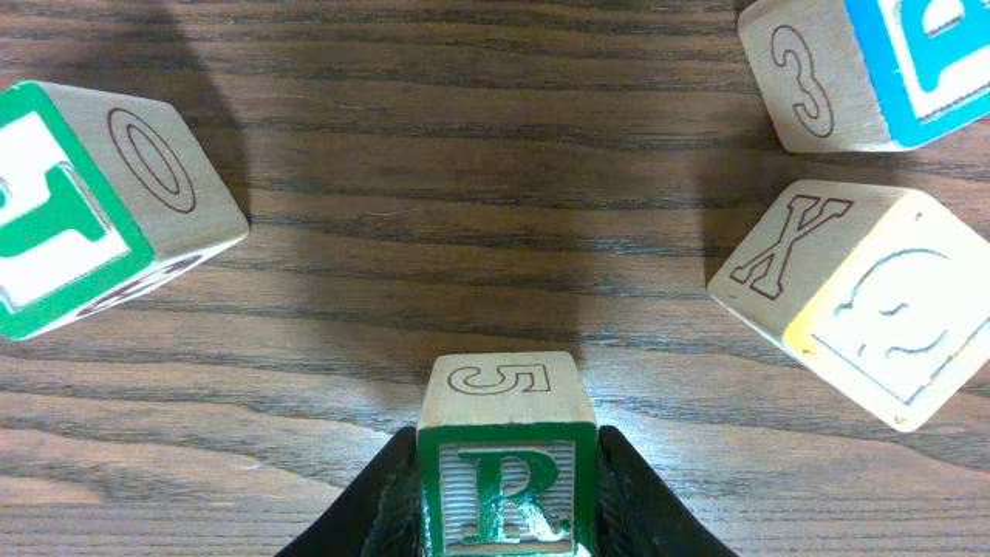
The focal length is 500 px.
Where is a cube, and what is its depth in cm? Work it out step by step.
Position in the image: (854, 277)
Opposite edges: (812, 369), (937, 202)
Apparent size = √((937 − 812)² + (369 − 202)²) = 209 px
Actual size ≈ 3.1 cm
Distance from the camera = focal length × actual size / apparent size = 500 × 3.1 / 209 = 7.4 cm
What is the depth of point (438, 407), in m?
0.089
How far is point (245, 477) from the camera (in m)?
0.119
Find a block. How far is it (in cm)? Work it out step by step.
Position in the image: (506, 435)
Opposite edges: (419, 454), (594, 454)
Apparent size = 594 − 419 = 175 px
Actual size ≈ 2.9 cm
Distance from the camera = focal length × actual size / apparent size = 500 × 2.9 / 175 = 8.3 cm
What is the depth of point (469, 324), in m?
0.110
